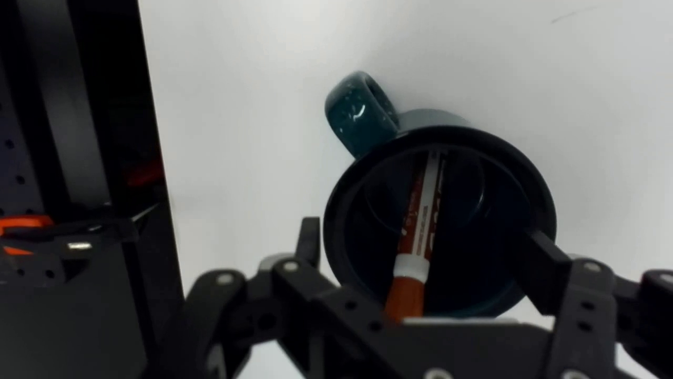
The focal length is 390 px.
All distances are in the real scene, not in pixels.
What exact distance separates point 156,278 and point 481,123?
282 mm

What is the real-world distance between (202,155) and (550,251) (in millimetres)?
229

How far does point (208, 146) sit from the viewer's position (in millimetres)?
274

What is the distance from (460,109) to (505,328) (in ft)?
0.580

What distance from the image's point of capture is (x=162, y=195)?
0.303 meters

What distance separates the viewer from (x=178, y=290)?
1.074ft

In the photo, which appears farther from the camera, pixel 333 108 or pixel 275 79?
pixel 275 79

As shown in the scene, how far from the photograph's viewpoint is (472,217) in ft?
0.761

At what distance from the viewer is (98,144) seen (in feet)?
0.868

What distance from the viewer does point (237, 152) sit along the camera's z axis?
273mm

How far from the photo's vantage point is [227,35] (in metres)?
0.246

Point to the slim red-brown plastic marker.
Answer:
(419, 211)

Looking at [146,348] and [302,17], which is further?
[146,348]

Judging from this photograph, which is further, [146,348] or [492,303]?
[146,348]

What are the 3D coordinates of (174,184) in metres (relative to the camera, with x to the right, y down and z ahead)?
(-0.123, -0.005, 0.288)

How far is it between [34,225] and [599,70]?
378 mm

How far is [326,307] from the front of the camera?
91 millimetres

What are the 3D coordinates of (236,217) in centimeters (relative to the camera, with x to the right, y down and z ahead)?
(-7.8, 2.0, 29.0)
